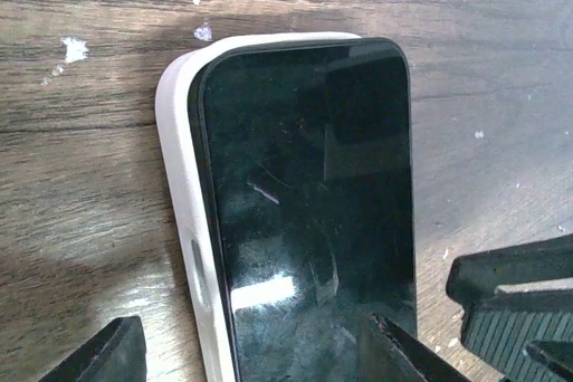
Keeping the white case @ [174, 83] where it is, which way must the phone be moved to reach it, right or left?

left

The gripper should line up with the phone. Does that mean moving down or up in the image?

up

